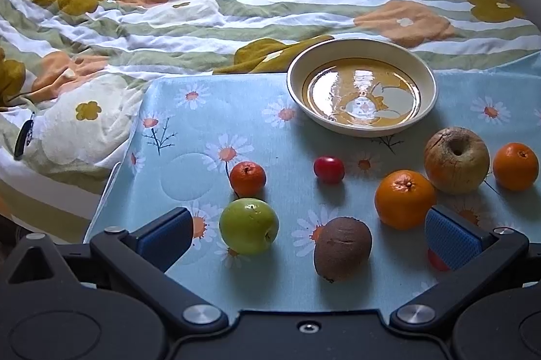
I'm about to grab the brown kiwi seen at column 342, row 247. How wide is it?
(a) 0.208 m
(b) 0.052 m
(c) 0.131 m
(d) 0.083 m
(b)
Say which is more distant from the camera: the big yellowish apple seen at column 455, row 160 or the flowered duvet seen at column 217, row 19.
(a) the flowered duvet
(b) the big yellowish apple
(a)
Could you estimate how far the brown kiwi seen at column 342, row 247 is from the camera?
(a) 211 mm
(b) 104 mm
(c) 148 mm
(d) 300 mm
(d)
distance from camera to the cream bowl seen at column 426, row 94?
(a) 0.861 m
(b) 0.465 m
(b)
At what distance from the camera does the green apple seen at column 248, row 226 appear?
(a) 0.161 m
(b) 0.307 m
(b)
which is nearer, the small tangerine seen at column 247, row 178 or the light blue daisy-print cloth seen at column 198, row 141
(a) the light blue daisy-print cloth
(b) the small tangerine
(b)
